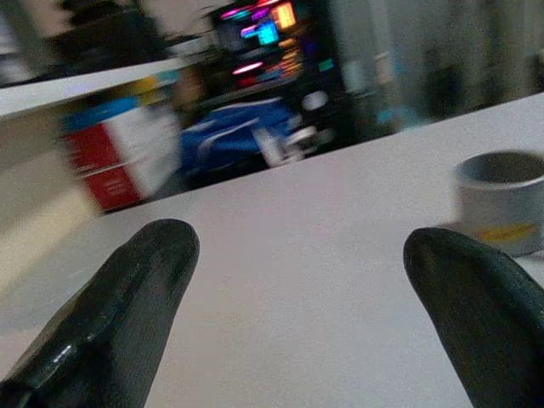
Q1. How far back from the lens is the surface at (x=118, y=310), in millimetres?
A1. 61 millimetres

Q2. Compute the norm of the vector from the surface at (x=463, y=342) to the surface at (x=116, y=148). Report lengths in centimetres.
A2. 83.0 centimetres

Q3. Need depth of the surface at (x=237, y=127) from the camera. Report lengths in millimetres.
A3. 786 millimetres

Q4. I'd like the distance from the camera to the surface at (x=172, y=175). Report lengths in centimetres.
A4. 91.9 centimetres

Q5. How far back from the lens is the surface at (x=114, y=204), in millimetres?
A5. 840 millimetres

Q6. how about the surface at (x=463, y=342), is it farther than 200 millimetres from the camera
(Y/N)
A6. N

